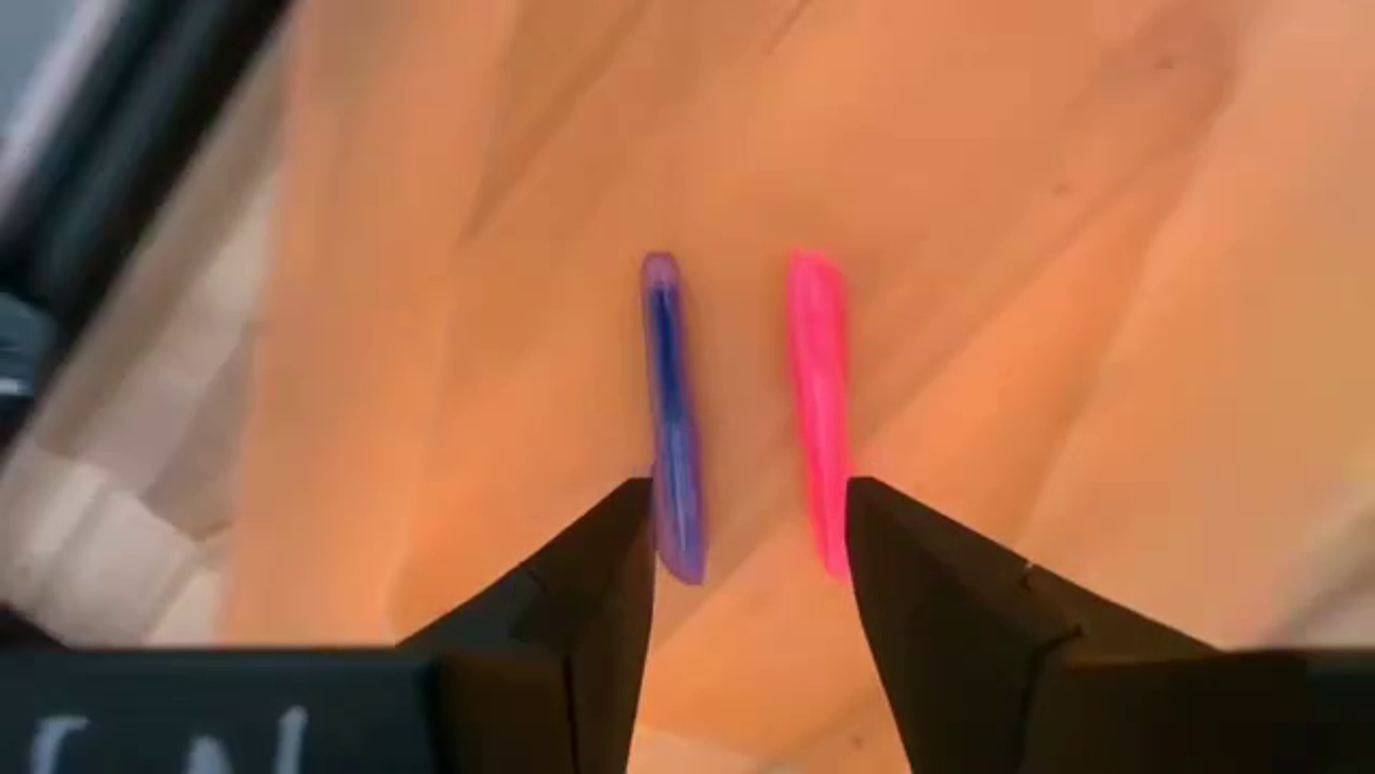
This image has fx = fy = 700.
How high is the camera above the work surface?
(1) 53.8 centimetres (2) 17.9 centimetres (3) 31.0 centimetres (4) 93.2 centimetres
2
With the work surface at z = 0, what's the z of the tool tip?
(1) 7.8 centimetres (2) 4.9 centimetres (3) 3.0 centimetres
1
